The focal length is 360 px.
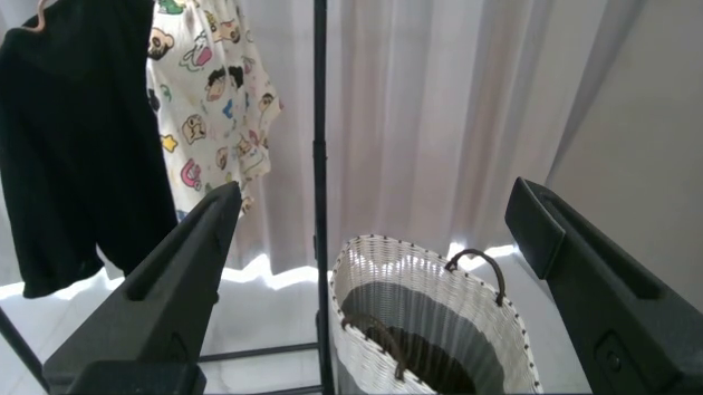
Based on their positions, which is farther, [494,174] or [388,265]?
[494,174]

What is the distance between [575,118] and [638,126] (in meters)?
0.246

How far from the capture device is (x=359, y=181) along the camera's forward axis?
136.7 cm

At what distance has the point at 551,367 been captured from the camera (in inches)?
43.87

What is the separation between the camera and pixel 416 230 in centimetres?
153.8

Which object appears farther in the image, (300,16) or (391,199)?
(391,199)

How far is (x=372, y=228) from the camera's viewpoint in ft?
4.915

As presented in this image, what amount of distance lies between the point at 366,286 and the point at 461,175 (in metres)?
0.695

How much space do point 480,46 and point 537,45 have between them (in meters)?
0.180

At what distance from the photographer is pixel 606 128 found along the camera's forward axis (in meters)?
1.145

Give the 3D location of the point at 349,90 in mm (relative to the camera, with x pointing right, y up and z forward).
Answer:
(-7, 339, 1145)

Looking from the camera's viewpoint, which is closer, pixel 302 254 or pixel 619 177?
pixel 619 177

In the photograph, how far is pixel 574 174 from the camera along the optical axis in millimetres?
1284

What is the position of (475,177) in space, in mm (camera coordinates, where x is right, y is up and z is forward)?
(480, 76, 1403)

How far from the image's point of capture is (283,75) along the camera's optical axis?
1.098 metres

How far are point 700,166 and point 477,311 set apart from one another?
68.1 cm

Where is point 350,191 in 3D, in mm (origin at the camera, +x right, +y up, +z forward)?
(-4, 24, 1389)

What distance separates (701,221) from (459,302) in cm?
64.8

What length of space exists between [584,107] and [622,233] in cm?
44.4

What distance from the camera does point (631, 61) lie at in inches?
41.62

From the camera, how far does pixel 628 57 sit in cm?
106.5
